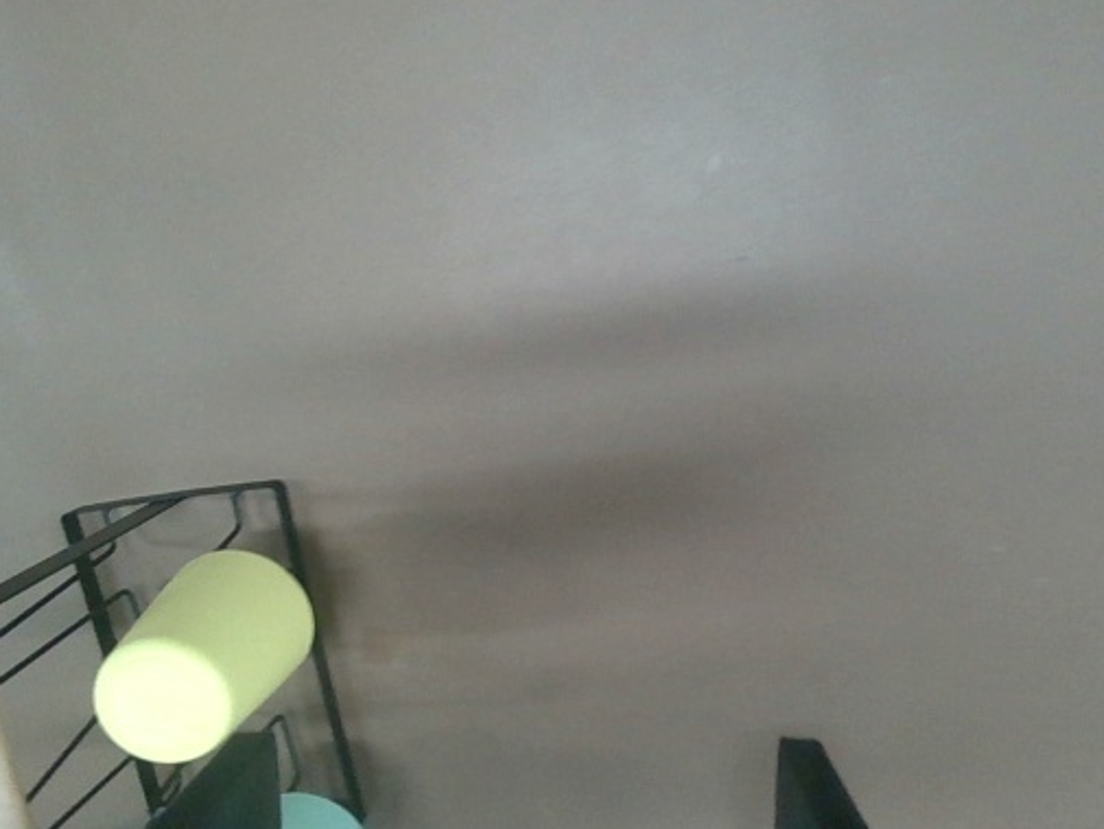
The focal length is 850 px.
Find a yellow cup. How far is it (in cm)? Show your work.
Position in the image: (224, 631)
Edge pixels: (151, 606), (255, 710)
Span in pixels = sqrt((255 - 151)^2 + (710 - 606)^2) = 147 px
True span ≈ 6.4 cm
Distance from the camera = focal length * true span / span in pixels = 850 * 6.4 / 147 = 37.0 cm
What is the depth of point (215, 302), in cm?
45.9
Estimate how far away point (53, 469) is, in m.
0.486
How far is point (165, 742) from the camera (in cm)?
35.2
